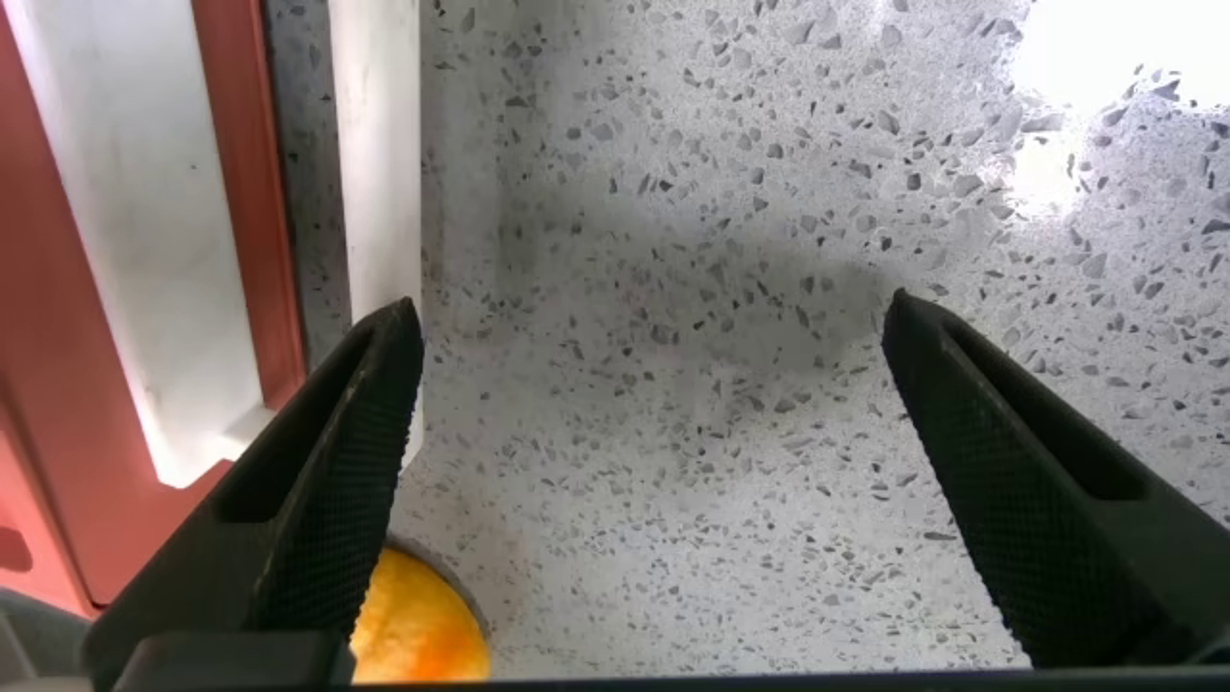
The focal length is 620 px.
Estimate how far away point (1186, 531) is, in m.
0.069
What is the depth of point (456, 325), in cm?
17.3
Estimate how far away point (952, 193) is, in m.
0.125
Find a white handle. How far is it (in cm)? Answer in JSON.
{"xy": [375, 156], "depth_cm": 12.3}
